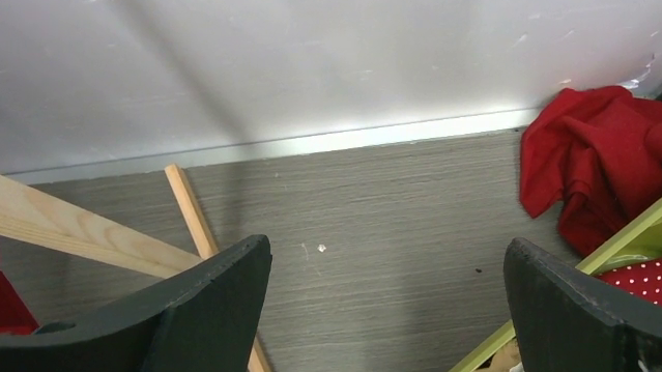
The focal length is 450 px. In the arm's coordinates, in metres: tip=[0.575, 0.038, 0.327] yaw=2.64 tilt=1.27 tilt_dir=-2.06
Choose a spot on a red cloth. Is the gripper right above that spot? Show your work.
Red cloth: at (615, 148)
Spot straight below the gripper: (399, 331)
Gap right in the image ~ 0.204 m
Gap up in the image ~ 0.155 m
Image right, in the arm's axes = (cos(yaw), sin(yaw)) = (cos(2.64), sin(2.64)) = (-0.877, 0.481)
Image up, in the arm's axes = (-sin(yaw), cos(yaw)) = (-0.481, -0.877)
Move = gap right * image right + gap up * image up = 0.204 * (-0.877, 0.481) + 0.155 * (-0.481, -0.877) = (-0.253, -0.038) m
Goal = tip + move = (0.575, 0.038) + (-0.253, -0.038) = (0.322, 0.000) m
Length of the move = sqrt((-0.253)**2 + (-0.038)**2) = 0.256 m
Lined up (within 0.02 m)? 0.256 >= 0.02, so no
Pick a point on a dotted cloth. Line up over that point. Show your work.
Dotted cloth: at (661, 281)
Spot straight below the gripper: (399, 331)
Gap right in the image ~ 0.228 m
Gap up in the image ~ 0.035 m
Image right, in the arm's axes = (cos(yaw), sin(yaw)) = (cos(2.64), sin(2.64)) = (-0.877, 0.481)
Image up, in the arm's axes = (-sin(yaw), cos(yaw)) = (-0.481, -0.877)
Move = gap right * image right + gap up * image up = 0.228 * (-0.877, 0.481) + 0.035 * (-0.481, -0.877) = (-0.217, 0.079) m
Goal = tip + move = (0.575, 0.038) + (-0.217, 0.079) = (0.358, 0.117) m
Length of the move = sqrt((-0.217)**2 + 0.079**2) = 0.231 m
Already lined up (within 0.02 m)? 0.231 >= 0.02, so no
